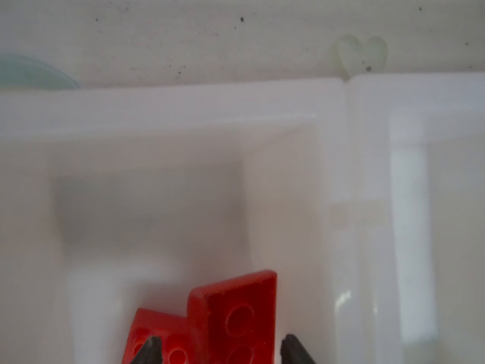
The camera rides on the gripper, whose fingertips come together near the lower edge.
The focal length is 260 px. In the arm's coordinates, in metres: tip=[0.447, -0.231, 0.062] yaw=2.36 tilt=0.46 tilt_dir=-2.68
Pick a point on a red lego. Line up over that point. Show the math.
Red lego: pixel (230, 308)
Spot straight below the gripper: (224, 352)
Error right in the picture ≈ 0.001 m
Error up in the picture ≈ 0.018 m
Picture right, in the arm's axes = (cos(yaw), sin(yaw)) = (cos(2.36), sin(2.36)) = (-0.710, 0.704)
Picture up, in the arm's axes = (-sin(yaw), cos(yaw)) = (-0.704, -0.710)
Move = error right · picture right + error up · picture up = 0.001 · (-0.710, 0.704) + 0.018 · (-0.704, -0.710) = (-0.013, -0.012) m
Target = tip + move = (0.447, -0.231) + (-0.013, -0.012) = (0.434, -0.243) m
Distance to move = √((-0.013)² + (-0.012)²) = 0.018 m
Already lined up (within 0.02 m)? 0.018 < 0.02, so yes
